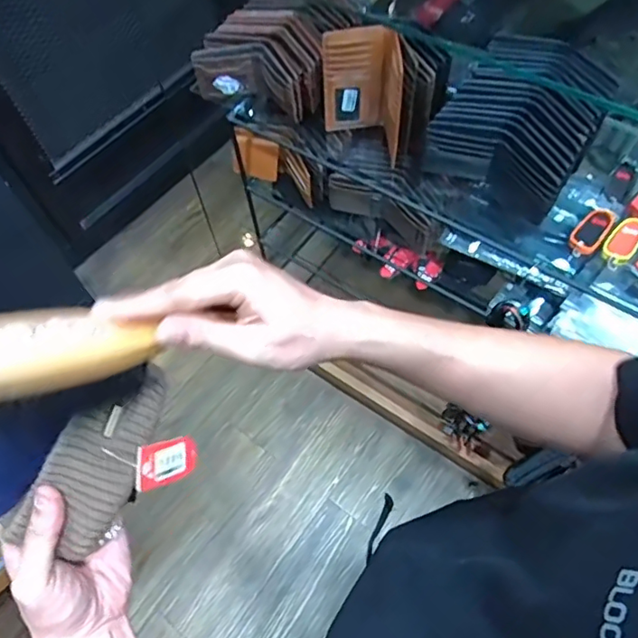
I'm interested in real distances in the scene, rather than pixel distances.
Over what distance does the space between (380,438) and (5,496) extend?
131.8 centimetres

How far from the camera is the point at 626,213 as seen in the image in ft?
2.674

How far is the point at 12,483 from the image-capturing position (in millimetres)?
353

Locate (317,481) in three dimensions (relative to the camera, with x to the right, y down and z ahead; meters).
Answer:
(-0.004, 0.450, 1.553)

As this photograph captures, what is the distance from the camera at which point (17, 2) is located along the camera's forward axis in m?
1.289

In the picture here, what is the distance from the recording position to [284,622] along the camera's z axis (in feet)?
4.585

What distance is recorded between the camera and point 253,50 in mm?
945

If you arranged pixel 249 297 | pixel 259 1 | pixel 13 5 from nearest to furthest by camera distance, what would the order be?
pixel 249 297
pixel 259 1
pixel 13 5

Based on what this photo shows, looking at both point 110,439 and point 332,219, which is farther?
point 332,219

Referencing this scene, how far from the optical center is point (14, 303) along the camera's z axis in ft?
4.707

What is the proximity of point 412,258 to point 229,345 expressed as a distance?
937 mm

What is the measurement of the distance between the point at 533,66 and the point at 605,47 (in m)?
1.554

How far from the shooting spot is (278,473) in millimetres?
1572

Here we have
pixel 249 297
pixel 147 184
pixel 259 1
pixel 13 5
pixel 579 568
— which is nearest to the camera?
pixel 579 568

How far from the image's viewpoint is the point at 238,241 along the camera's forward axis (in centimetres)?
137.1

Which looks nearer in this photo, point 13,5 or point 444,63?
point 444,63

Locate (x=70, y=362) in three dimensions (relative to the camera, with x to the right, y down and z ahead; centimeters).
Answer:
(-12.8, 2.3, 29.0)

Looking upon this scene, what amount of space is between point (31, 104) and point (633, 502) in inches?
64.07

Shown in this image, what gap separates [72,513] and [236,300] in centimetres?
17.4

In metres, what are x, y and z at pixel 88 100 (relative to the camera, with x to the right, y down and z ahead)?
(-0.627, -0.593, 1.523)

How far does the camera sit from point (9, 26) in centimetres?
130.2

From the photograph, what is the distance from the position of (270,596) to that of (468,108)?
4.039 feet

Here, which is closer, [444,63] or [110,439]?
[110,439]
